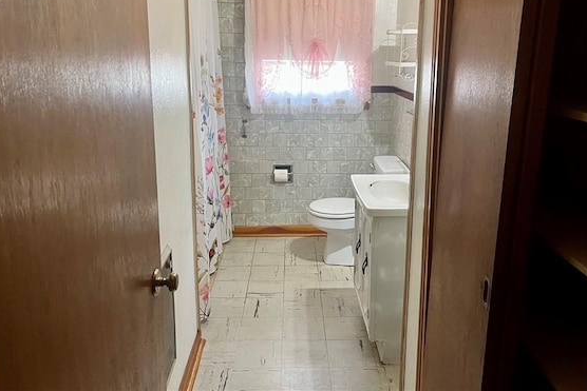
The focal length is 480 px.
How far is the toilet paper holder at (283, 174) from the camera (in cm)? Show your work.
Opposite edges: (271, 174), (293, 174)
Real size: about 17.7 cm
Apparent size = 293 - 271 = 22 px
Depth = focal length * real size / apparent size = 480 * 17.7 / 22 = 386.2 cm
